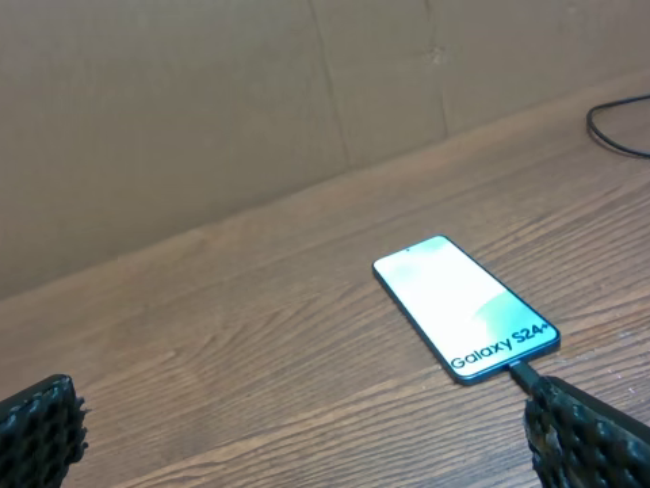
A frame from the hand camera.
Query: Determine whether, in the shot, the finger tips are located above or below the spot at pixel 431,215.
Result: Below
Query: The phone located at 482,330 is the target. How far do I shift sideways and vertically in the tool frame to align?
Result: Right 13.4 centimeters / down 11.7 centimeters
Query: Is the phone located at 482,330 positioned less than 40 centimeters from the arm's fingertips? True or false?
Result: True
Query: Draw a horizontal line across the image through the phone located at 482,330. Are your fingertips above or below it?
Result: Below
